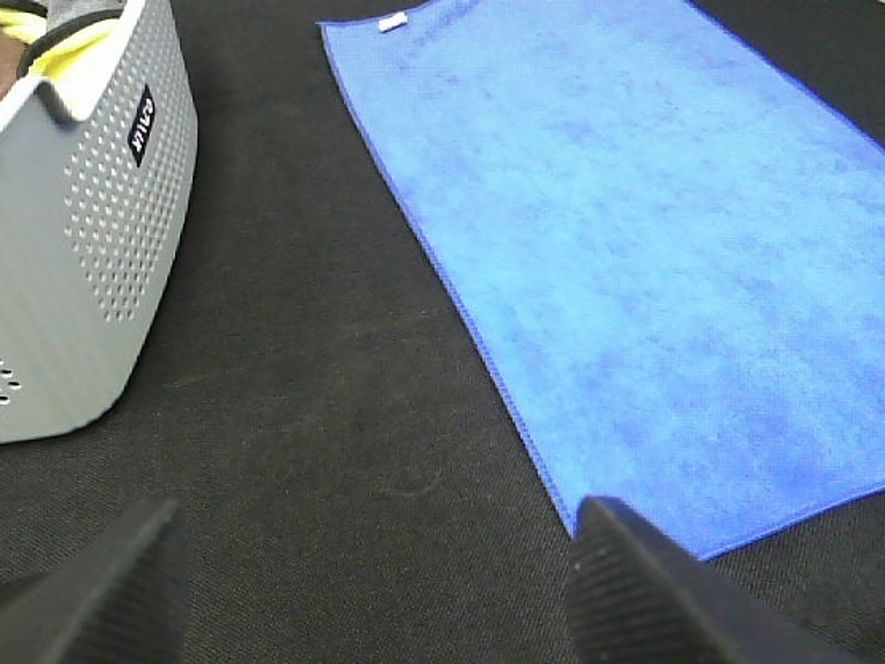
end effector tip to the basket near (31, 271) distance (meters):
0.29
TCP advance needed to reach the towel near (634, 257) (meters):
0.39
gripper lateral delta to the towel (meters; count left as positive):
-0.17
